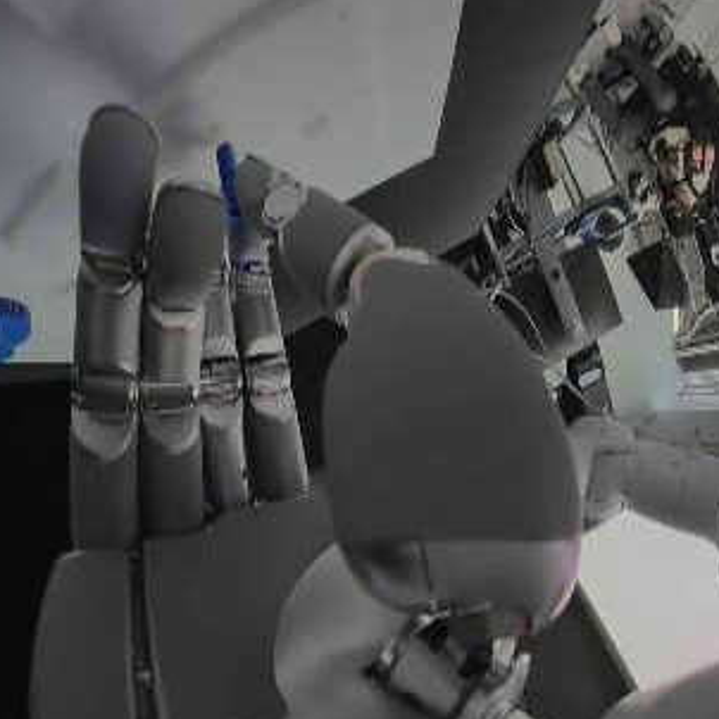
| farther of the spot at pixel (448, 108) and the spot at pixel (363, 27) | the spot at pixel (448, 108) |
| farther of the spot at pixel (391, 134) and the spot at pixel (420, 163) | the spot at pixel (420, 163) |
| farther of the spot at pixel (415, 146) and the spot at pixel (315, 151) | the spot at pixel (415, 146) |
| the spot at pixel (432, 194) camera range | 322 mm |
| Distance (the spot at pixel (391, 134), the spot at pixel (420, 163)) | 69 mm |
